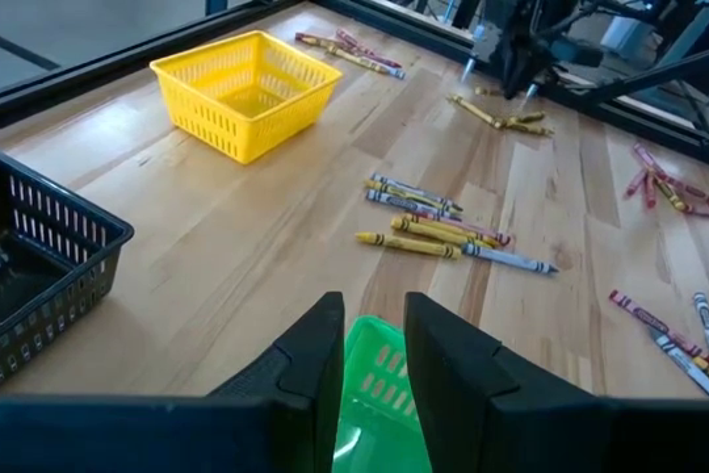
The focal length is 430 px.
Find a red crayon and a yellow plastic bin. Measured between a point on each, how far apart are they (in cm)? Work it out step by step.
Red crayon: pixel (619, 297), depth ≈ 37.4 cm
Yellow plastic bin: pixel (248, 90), depth ≈ 46.8 cm
Difference in the image plane ≈ 41.0 cm
Depth difference = 46.8 - 37.4 = 9.4 cm
Total distance = √(difference in the image plane² + depth difference²) = √(41.0² + 9.4²) = 42.1 cm
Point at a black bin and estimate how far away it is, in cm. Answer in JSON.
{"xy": [20, 243], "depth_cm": 26.8}
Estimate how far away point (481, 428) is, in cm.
6.1
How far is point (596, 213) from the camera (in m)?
0.474
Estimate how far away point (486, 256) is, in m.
0.368
